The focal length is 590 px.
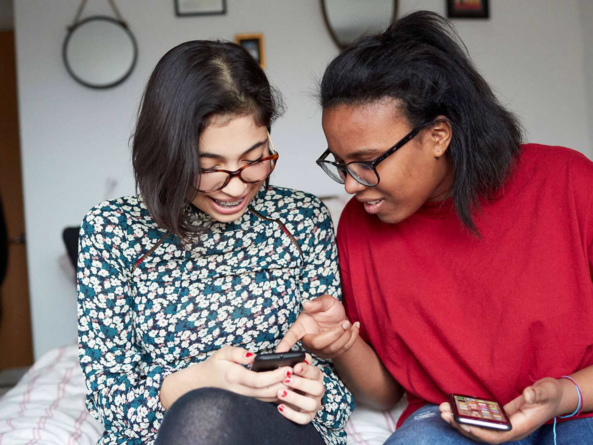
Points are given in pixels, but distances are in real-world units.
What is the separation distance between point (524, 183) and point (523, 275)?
7.9 inches

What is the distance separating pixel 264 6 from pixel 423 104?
1.73 meters

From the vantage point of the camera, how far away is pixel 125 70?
2.64 m

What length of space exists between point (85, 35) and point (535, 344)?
90.7 inches

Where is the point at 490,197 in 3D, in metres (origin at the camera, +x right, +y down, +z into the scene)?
(0.42, -0.05, 1.26)

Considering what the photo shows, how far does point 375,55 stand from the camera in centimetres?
121

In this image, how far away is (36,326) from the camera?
281 centimetres

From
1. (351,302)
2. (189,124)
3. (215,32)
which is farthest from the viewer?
(215,32)

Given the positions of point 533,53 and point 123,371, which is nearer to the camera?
point 123,371

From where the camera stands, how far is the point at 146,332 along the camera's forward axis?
4.10 ft

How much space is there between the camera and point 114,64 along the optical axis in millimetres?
2648

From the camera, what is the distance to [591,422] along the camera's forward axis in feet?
3.66

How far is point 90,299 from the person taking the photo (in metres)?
1.21

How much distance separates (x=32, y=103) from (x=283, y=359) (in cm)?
217

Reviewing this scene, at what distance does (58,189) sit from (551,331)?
7.46ft

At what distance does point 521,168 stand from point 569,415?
0.51 m

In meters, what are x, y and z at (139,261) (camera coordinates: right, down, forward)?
(-0.34, 0.09, 1.28)

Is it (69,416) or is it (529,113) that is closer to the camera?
(69,416)

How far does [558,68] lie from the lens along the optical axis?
2886mm

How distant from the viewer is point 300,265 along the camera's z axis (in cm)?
138

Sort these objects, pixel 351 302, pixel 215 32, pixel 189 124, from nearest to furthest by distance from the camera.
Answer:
pixel 189 124 < pixel 351 302 < pixel 215 32

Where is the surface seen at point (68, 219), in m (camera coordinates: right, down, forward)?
(-1.07, -0.01, 2.74)

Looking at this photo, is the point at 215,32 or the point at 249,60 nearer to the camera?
the point at 249,60
